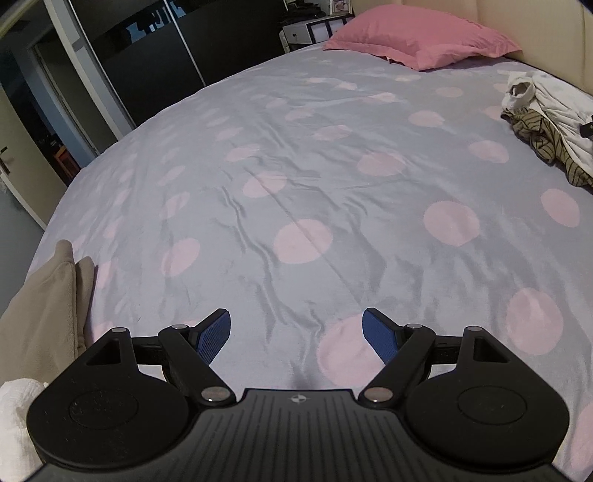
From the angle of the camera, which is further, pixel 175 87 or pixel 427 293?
pixel 175 87

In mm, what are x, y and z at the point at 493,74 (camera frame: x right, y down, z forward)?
(559, -506, 540)

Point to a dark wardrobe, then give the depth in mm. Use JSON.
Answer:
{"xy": [148, 45], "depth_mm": 1388}

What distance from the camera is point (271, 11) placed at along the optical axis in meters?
1.540

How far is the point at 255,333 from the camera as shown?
25.9cm

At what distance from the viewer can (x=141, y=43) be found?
135.5cm

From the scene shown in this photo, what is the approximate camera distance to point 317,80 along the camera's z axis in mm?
736

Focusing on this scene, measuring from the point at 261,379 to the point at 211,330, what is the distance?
0.138 metres

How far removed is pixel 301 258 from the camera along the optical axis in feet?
1.002

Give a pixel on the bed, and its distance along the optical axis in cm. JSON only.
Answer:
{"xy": [297, 167], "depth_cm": 43.8}

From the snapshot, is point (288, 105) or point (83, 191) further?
point (83, 191)

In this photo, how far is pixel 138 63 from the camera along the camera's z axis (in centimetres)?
145.2

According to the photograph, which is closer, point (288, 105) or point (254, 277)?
point (254, 277)

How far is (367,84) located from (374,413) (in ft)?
2.465

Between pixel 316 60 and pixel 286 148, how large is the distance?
2.448 ft

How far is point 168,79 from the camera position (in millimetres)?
1644

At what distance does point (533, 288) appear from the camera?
0.664ft

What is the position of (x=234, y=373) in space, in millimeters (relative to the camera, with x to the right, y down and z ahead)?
(-62, 117, 236)

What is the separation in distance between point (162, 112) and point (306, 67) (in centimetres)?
73.2
